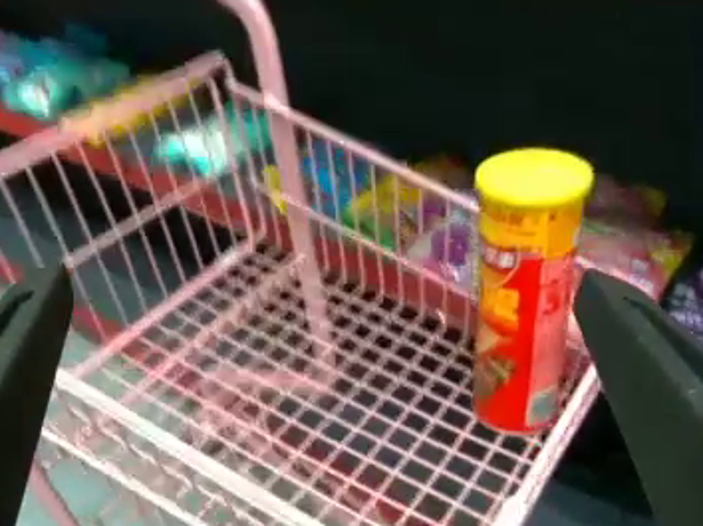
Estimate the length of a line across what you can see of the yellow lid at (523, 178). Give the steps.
Actual size ≈ 6.9 cm
Opposite edges: (475, 178), (592, 178)
Size in pixels = 592 − 475 = 117 px
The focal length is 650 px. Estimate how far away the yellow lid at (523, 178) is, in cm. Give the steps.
Depth = focal length × actual size / size in pixels = 650 × 6.9 / 117 = 38.3 cm
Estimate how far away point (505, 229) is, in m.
0.413
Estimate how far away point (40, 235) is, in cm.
152.3
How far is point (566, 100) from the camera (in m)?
0.861
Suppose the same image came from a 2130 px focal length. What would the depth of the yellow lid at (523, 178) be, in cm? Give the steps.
Depth = focal length × actual size / size in pixels = 2130 × 6.9 / 117 = 125.6 cm
